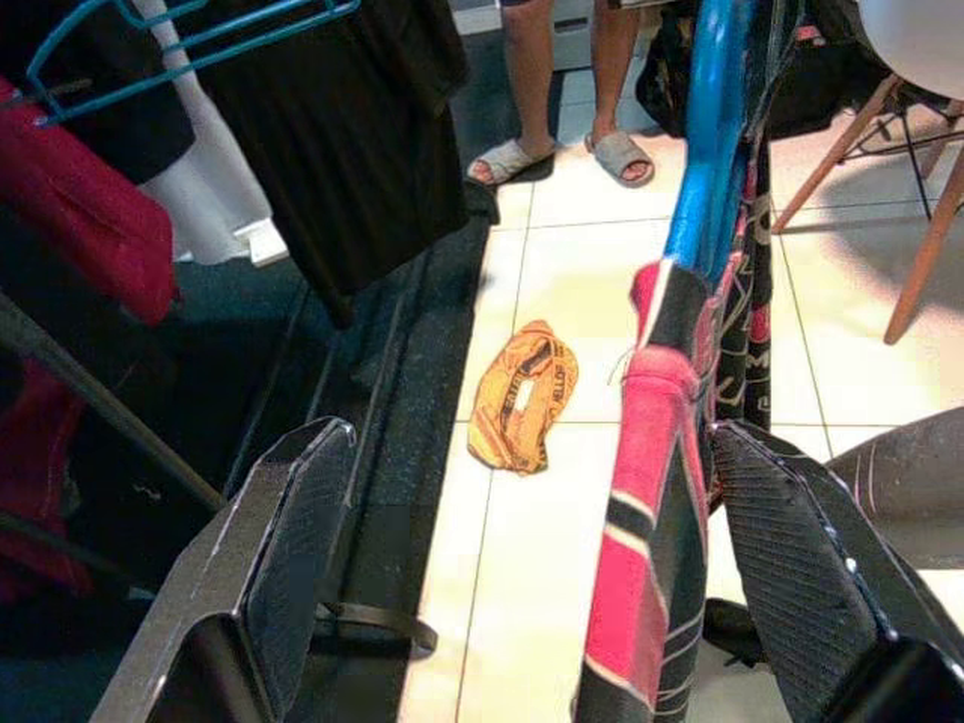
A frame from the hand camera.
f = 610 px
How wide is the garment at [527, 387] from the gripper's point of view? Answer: Around 6.3 in.
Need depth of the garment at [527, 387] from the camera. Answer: Around 45.2 in.
